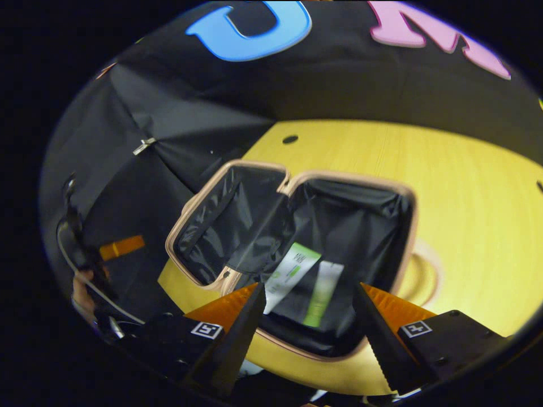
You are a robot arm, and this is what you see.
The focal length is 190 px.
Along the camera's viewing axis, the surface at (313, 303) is 243 mm out.
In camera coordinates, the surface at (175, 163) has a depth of 681 mm.
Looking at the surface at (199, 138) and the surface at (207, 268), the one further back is the surface at (199, 138).
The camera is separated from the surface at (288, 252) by 314 mm.
